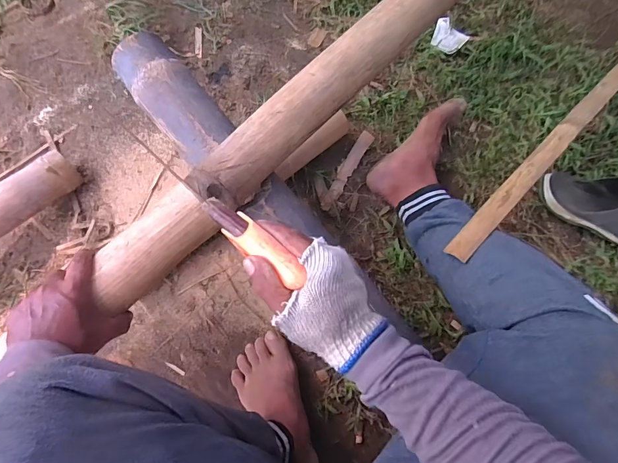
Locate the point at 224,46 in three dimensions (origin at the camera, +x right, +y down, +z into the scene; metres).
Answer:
(-0.190, -0.413, 0.854)

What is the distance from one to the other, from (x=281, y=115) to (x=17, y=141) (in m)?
0.60

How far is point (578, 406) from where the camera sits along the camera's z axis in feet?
1.30

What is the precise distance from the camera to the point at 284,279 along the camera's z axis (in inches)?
13.43

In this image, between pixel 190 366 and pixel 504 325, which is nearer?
pixel 504 325

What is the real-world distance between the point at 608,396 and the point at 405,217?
35.3cm

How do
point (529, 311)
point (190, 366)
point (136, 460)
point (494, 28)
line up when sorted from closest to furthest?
point (136, 460) → point (529, 311) → point (190, 366) → point (494, 28)

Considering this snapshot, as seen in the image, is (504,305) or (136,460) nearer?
(136,460)

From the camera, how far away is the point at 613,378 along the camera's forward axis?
1.357 feet

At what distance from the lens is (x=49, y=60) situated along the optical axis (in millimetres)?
810

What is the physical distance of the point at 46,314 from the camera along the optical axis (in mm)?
409

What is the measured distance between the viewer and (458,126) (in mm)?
783

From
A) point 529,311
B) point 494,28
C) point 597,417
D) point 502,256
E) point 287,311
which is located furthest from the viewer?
point 494,28

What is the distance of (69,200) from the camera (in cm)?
72.1

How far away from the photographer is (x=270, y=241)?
0.35 metres

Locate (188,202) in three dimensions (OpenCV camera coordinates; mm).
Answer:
(-156, -37, 489)

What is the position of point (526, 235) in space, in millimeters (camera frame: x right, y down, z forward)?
(400, 8, 722)

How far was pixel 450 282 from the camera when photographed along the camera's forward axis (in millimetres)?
573

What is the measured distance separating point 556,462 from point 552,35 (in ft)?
3.11

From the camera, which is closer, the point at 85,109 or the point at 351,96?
the point at 351,96

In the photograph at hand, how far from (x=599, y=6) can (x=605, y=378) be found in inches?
36.62

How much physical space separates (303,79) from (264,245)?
30.0cm

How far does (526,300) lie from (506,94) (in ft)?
1.75
